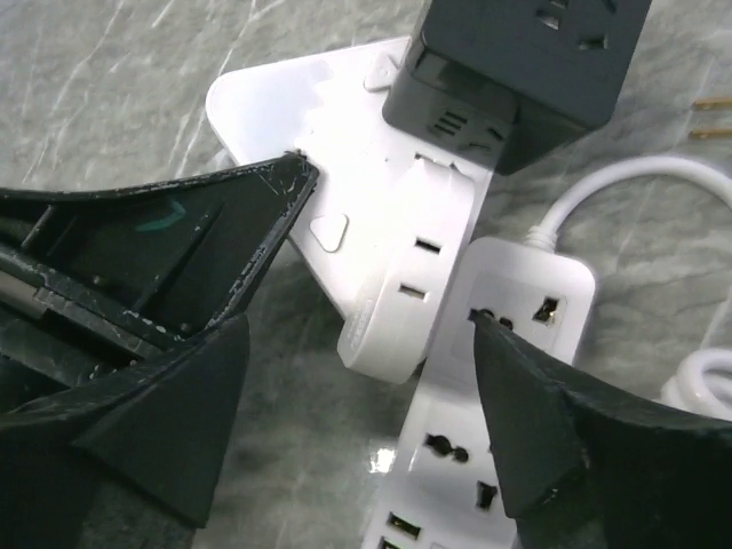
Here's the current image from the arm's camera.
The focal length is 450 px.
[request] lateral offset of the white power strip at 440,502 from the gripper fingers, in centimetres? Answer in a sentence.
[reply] The left-right offset of the white power strip at 440,502 with respect to the end effector is 2.9 cm right.
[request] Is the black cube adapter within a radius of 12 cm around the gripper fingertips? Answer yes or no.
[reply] Yes.
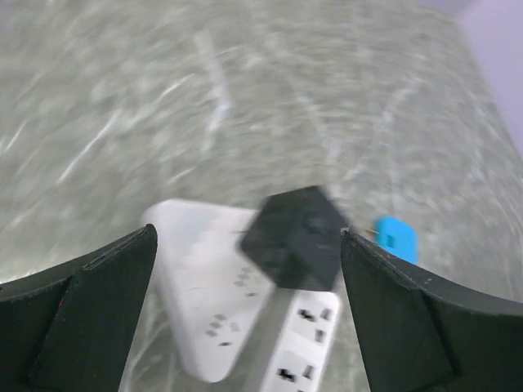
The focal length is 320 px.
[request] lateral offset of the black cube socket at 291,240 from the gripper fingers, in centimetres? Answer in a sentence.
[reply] The left-right offset of the black cube socket at 291,240 with respect to the end effector is 2.6 cm right.
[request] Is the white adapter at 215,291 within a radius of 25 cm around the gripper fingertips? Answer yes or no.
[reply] Yes.
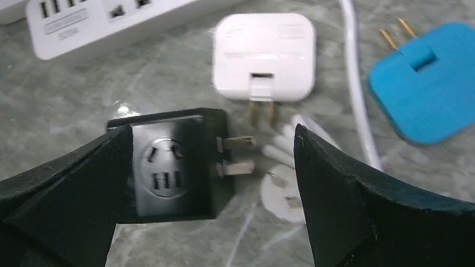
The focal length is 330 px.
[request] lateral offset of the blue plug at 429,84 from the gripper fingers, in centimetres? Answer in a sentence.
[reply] The left-right offset of the blue plug at 429,84 with respect to the end effector is 12.5 cm right.
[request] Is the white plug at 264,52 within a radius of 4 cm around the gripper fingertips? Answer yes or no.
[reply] No.
